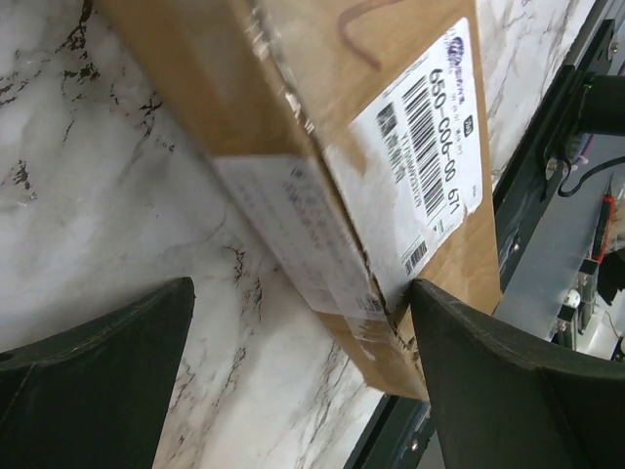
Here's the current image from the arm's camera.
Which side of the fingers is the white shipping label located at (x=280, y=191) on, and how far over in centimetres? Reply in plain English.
Approximately 0.4cm to the left.
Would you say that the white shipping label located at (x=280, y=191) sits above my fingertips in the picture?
Yes.
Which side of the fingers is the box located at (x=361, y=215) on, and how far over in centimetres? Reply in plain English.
Approximately 2.0cm to the right.
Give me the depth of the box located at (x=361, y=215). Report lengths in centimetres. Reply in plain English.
Roughly 11.4cm from the viewpoint.
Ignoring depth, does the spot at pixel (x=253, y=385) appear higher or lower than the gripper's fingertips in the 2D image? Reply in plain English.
In the 2D image, the spot at pixel (x=253, y=385) appears lower than the gripper's fingertips.
